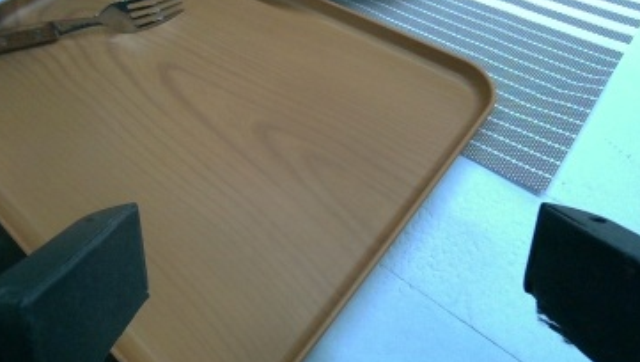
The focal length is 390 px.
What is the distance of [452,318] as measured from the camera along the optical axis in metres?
0.183

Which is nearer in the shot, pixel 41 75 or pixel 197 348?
pixel 197 348

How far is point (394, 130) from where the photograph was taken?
244mm

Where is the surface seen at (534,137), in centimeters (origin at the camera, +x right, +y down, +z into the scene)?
(13.1, -2.6, 24.4)

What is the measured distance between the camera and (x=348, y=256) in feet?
0.648

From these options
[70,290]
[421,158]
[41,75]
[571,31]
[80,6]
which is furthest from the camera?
[80,6]

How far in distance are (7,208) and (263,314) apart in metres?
0.167

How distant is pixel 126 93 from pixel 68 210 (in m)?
0.095

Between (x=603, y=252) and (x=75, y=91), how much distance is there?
0.311 m

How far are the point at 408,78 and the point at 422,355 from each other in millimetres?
176

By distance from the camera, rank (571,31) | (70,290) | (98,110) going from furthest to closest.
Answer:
(571,31) → (98,110) → (70,290)

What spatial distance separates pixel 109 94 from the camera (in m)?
0.266

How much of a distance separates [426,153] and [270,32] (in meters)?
0.155

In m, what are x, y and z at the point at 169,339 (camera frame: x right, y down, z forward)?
(-0.071, 0.075, 0.175)

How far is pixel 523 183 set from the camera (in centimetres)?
22.5

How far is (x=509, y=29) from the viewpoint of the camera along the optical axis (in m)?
0.302

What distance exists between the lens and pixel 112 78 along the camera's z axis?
0.275m

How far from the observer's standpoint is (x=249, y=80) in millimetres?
271

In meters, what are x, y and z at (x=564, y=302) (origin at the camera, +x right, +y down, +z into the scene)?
(0.052, 0.026, 0.084)

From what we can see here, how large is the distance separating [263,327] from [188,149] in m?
0.120

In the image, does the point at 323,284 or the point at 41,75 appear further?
the point at 41,75

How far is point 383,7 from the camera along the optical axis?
31.6cm

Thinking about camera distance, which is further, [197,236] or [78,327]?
[197,236]
